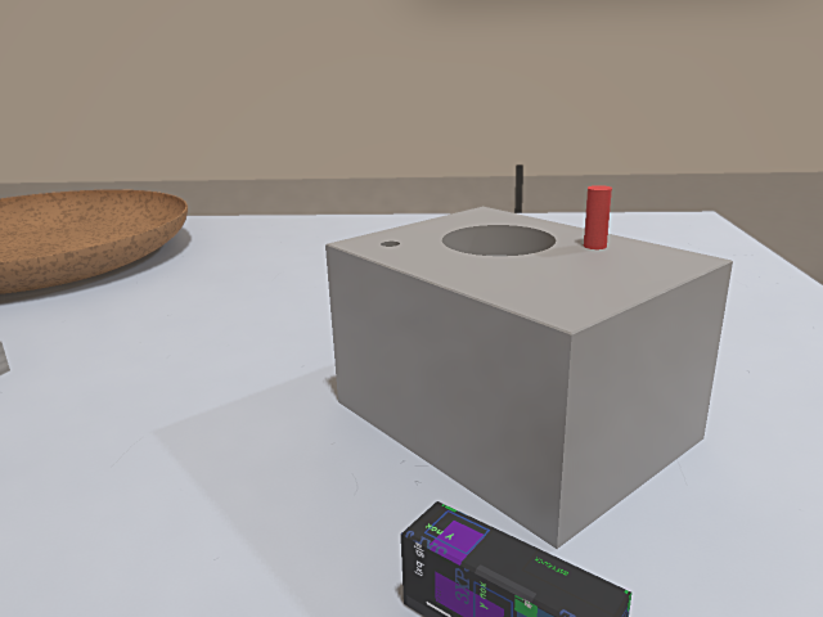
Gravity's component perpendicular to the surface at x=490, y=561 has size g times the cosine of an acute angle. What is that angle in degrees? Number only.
0
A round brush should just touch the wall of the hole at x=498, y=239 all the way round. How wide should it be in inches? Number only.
1.8
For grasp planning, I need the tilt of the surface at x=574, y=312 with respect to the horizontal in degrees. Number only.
0
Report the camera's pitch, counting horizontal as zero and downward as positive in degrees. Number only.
22
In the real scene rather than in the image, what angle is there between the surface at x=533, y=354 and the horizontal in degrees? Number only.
90
